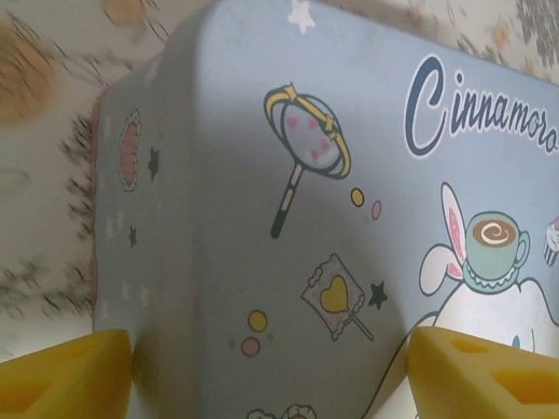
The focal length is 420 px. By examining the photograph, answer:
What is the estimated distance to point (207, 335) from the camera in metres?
0.065

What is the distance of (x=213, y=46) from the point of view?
0.062m

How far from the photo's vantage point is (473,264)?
4.37 inches

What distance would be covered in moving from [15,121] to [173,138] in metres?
0.068

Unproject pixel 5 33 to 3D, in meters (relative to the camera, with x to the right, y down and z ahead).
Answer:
(-0.073, -0.047, 0.106)

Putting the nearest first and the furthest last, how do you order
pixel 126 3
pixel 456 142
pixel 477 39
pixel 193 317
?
pixel 193 317, pixel 456 142, pixel 126 3, pixel 477 39

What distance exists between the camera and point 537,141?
13.1cm

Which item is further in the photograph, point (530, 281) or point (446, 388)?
point (530, 281)

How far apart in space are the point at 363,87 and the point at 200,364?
0.057 meters

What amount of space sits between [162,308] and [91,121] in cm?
7.2

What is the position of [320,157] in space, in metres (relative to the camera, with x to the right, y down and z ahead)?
(0.007, -0.009, 0.075)

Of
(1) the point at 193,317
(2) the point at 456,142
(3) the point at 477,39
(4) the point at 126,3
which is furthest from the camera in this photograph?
(3) the point at 477,39

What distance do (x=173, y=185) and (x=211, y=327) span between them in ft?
0.078

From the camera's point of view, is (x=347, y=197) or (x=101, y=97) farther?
(x=101, y=97)

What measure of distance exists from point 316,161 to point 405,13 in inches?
6.73

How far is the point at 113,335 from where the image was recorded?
0.086m

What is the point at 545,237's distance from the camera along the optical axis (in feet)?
0.453

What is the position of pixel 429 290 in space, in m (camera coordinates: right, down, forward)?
(0.035, 0.019, 0.099)

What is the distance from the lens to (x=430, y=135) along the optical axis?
95 mm

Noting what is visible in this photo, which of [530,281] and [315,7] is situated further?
[530,281]

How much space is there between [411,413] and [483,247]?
46mm

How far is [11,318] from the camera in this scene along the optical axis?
0.365 feet

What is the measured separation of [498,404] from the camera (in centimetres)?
6.3
